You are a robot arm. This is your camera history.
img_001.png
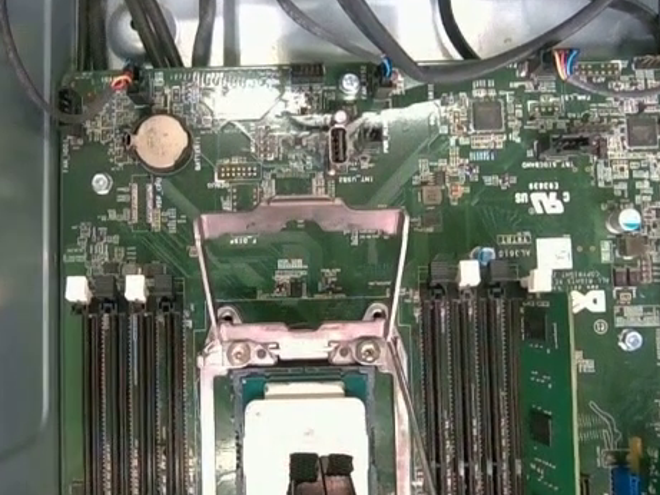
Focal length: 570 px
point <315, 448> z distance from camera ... 19.4 centimetres
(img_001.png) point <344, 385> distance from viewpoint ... 20.2 centimetres
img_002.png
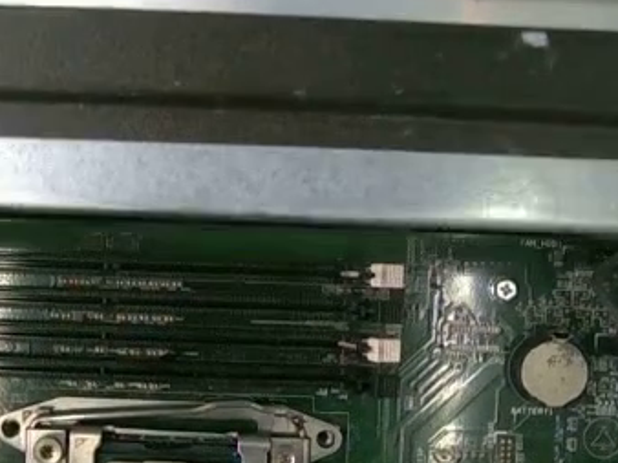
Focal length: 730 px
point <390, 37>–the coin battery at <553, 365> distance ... 17.6 centimetres
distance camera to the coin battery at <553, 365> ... 22.3 centimetres
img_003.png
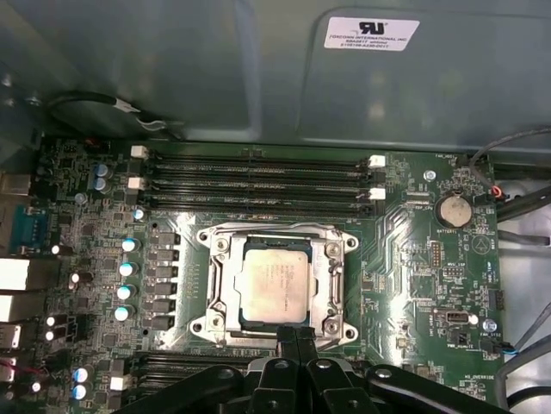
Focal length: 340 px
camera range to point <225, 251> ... 21.1 centimetres
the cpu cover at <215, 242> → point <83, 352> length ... 10.4 centimetres
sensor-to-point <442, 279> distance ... 21.6 centimetres
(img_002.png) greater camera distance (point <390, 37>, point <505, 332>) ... point <505, 332>
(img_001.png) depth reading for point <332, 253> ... 21.2 centimetres
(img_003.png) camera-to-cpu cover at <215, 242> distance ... 21.0 centimetres
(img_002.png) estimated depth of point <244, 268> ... 21.4 centimetres
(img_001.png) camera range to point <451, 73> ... 21.0 centimetres
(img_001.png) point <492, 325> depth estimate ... 20.9 centimetres
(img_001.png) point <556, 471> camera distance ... 18.6 centimetres
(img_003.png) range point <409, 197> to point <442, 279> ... 5.6 centimetres
